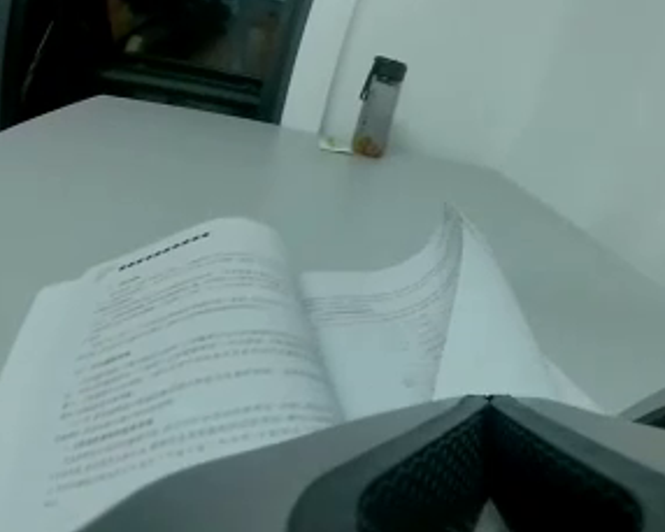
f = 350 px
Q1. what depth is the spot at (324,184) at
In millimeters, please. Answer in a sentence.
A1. The range from the camera to the spot at (324,184) is 500 millimeters.

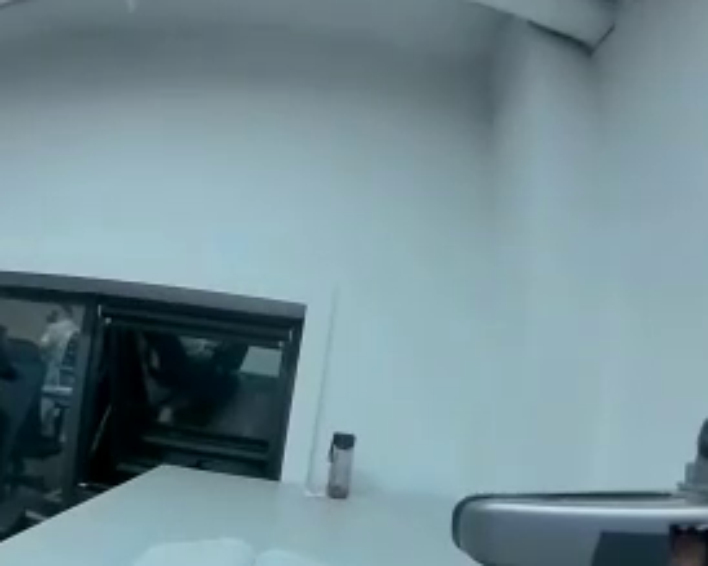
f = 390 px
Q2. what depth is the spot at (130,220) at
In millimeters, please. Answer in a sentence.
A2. The range from the camera to the spot at (130,220) is 1330 millimeters.

